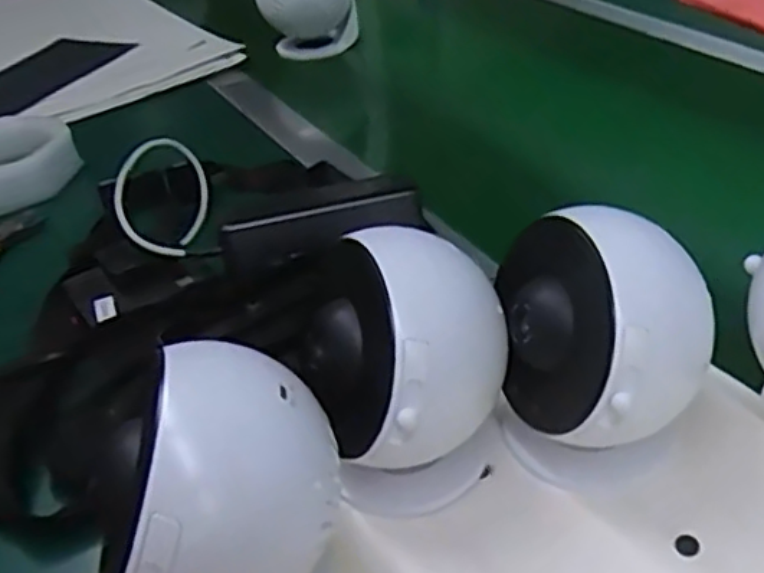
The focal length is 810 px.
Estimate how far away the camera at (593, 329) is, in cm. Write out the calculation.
Edge pixels: (605, 205), (605, 485)
Physical size ~ 12.8 cm
Apparent size = 485 - 205 = 280 px
Depth = focal length * physical size / apparent size = 810 * 12.8 / 280 = 37.0 cm
